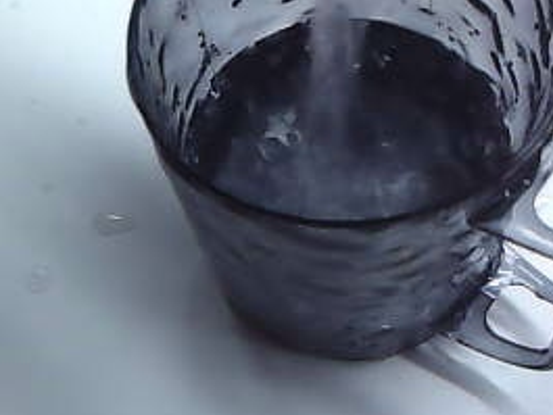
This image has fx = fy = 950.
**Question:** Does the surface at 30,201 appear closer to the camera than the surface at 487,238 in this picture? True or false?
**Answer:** False.

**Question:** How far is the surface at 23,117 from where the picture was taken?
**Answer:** 274 millimetres.

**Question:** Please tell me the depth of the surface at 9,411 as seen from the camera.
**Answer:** Estimated at 243 millimetres.

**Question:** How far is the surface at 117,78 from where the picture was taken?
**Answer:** Depth: 277 millimetres.

